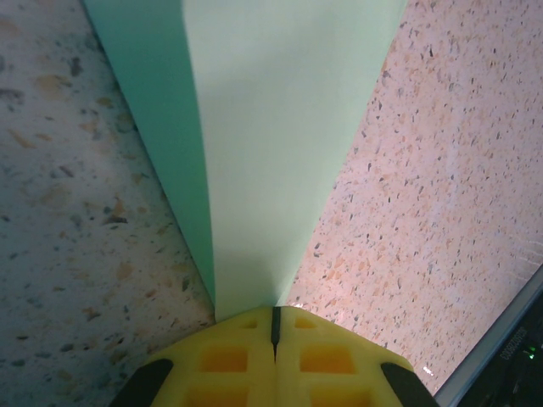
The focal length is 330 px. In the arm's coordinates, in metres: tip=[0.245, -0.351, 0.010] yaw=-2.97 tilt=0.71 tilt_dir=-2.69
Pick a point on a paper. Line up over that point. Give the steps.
Paper: pixel (248, 131)
Spot straight below the gripper: (270, 320)
Offset right in the image ≈ -0.009 m
Offset up in the image ≈ 0.054 m
Image right, in the arm's axes = (cos(yaw), sin(yaw)) = (cos(-2.97), sin(-2.97)) = (-0.985, -0.171)
Image up, in the arm's axes = (-sin(yaw), cos(yaw)) = (0.171, -0.985)
Move = offset right * image right + offset up * image up = -0.009 * (-0.985, -0.171) + 0.054 * (0.171, -0.985) = (0.018, -0.052) m
Goal = tip + move = (0.245, -0.351) + (0.018, -0.052) = (0.263, -0.403) m
Length of the move = sqrt(0.018^2 + (-0.052)^2) = 0.055 m
Lined up before moving (within 0.02 m)? 0.055 >= 0.02, so no
